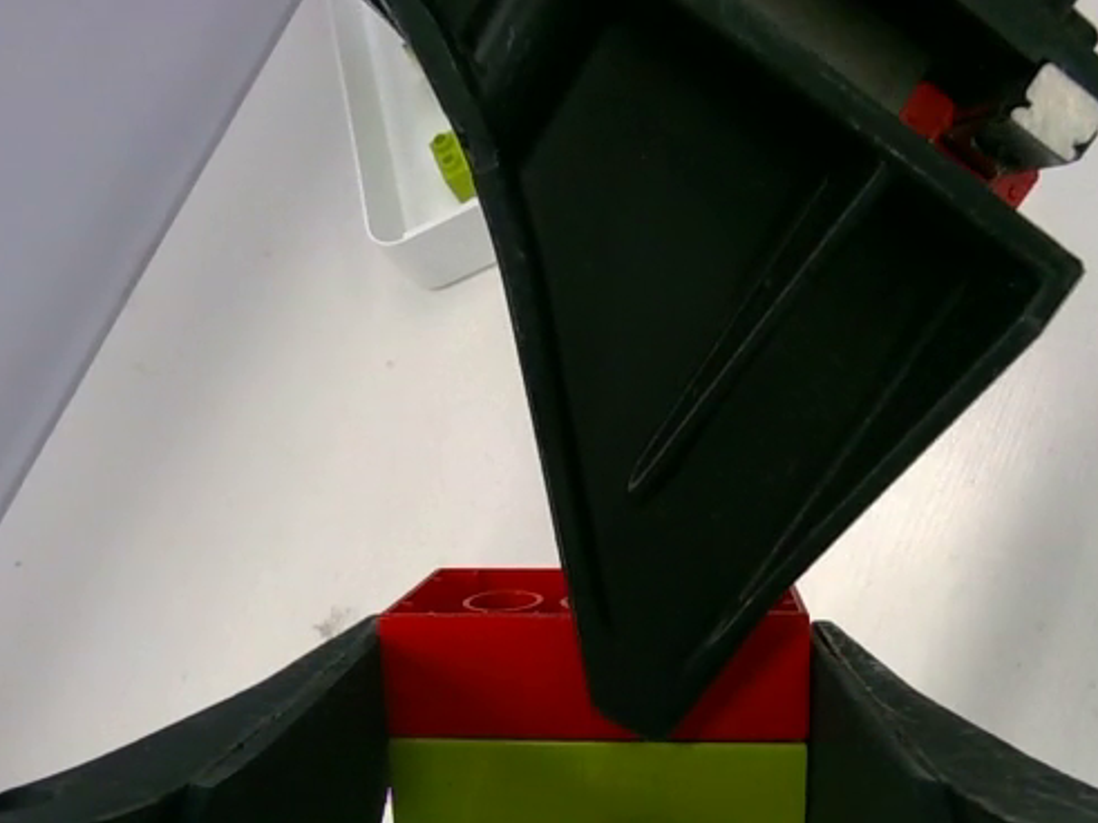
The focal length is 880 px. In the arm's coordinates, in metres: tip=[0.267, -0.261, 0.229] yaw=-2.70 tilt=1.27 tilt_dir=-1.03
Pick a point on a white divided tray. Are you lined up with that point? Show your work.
White divided tray: at (434, 235)
Spot straight below the gripper: (589, 641)
Offset right in the image ≈ -0.144 m
Offset up in the image ≈ 0.258 m
Image right, in the arm's axes = (cos(yaw), sin(yaw)) = (cos(-2.70), sin(-2.70)) = (-0.904, -0.427)
Image up, in the arm's axes = (-sin(yaw), cos(yaw)) = (0.427, -0.904)
Move = offset right × image right + offset up × image up = -0.144 × (-0.904, -0.427) + 0.258 × (0.427, -0.904) = (0.240, -0.172) m
Target = tip + move = (0.267, -0.261) + (0.240, -0.172) = (0.507, -0.433) m
Distance to move = √(0.240² + (-0.172)²) = 0.295 m
Lined up (within 0.02 m)? 0.295 ≥ 0.02, so no
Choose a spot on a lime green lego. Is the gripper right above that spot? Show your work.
Lime green lego: at (479, 797)
Spot straight below the gripper: (589, 641)
Offset right in the image ≈ -0.013 m
Offset up in the image ≈ -0.026 m
Image right, in the arm's axes = (cos(yaw), sin(yaw)) = (cos(-2.70), sin(-2.70)) = (-0.904, -0.427)
Image up, in the arm's axes = (-sin(yaw), cos(yaw)) = (0.427, -0.904)
Move = offset right × image right + offset up × image up = -0.013 × (-0.904, -0.427) + (-0.026) × (0.427, -0.904) = (0.001, 0.029) m
Target = tip + move = (0.267, -0.261) + (0.001, 0.029) = (0.268, -0.232) m
Distance to move = √(0.001² + 0.029²) = 0.029 m
Lined up (within 0.02 m)? 0.029 ≥ 0.02, so no
